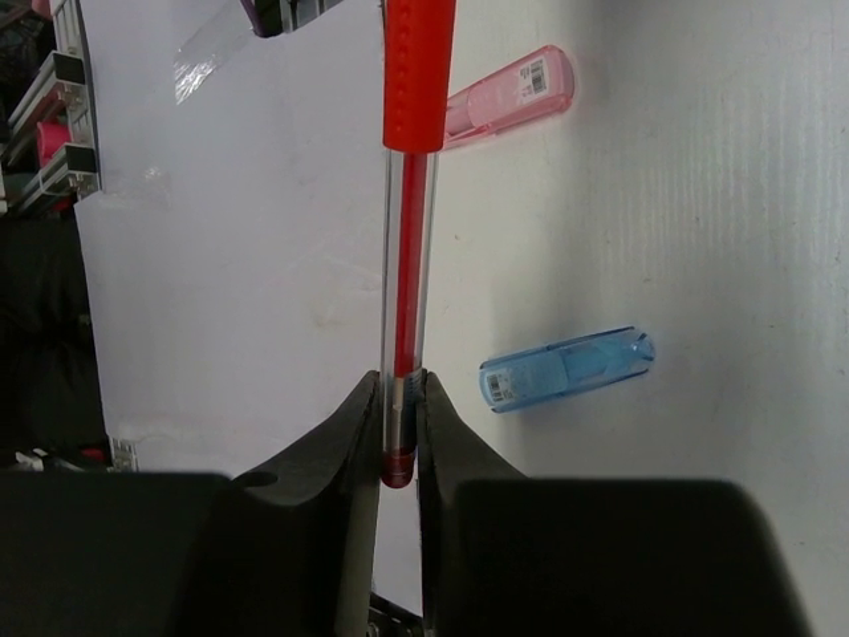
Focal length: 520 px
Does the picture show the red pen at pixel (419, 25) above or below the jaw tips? Above
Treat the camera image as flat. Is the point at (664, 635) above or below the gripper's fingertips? Below
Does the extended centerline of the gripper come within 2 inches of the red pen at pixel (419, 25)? No
